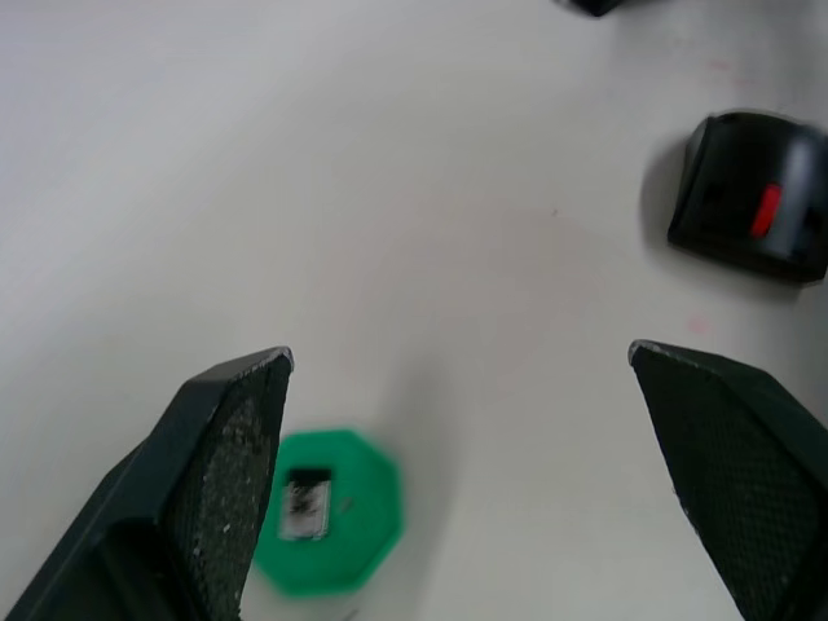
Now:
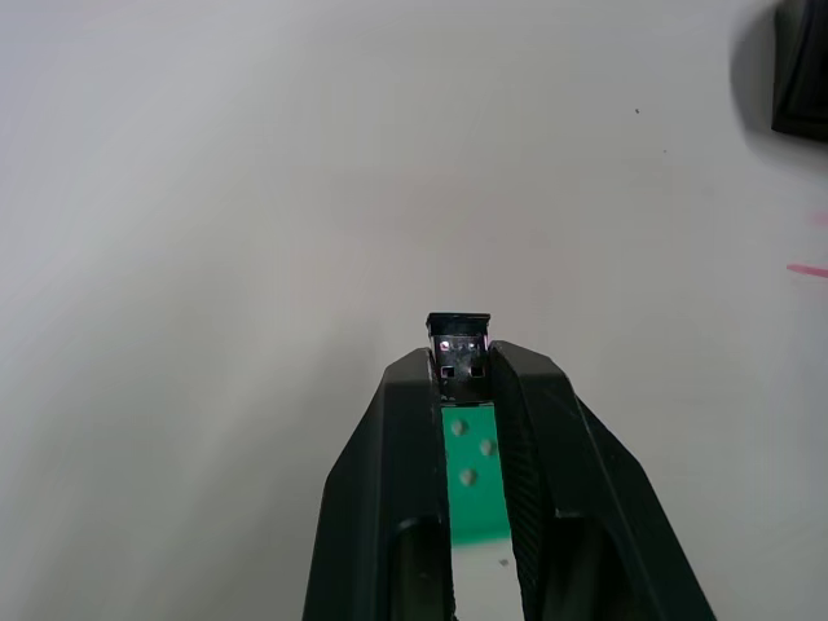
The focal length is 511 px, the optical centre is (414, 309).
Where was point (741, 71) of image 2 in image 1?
[651, 190]
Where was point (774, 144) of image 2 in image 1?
[668, 256]
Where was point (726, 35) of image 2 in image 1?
[643, 158]
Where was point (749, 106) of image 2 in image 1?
[653, 221]
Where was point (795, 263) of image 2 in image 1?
hidden
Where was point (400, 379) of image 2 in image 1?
on the gripper
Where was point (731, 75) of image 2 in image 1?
[642, 192]
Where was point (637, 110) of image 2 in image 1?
[555, 211]
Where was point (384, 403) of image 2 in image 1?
on the gripper
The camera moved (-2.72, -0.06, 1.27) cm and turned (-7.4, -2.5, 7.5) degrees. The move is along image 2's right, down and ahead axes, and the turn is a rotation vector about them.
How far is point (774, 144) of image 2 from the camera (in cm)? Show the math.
Same point in image 1: (668, 256)
Lens distortion: small
Corrected for the turn = (668, 256) rotated by (7.4, 2.5, -7.5) degrees = (690, 150)
Shift in x = 690 - 774 = -84 px
Pixels from centre = 690 - 414 = 276 px
Depth = (focal length * move right - pixels from centre * move ahead) / shift = (511 * (-2.72) - 276 * 1.27) / (-84) = (-1389.92 - 350.52) / (-84) = -1740.44 / (-84) = 20.7 cm
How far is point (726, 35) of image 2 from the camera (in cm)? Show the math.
Same point in image 1: (643, 158)
Lens distortion: small
Corrected for the turn = (643, 158) rotated by (7.4, 2.5, -7.5) degrees = (655, 46)
Shift in x = 655 - 726 = -71 px
Pixels from centre = 655 - 414 = 241 px
Depth = (focal length * move right - pixels from centre * move ahead) / shift = (511 * (-2.72) - 241 * 1.27) / (-71) = (-1389.92 - 306.07) / (-71) = -1695.99 / (-71) = 23.9 cm
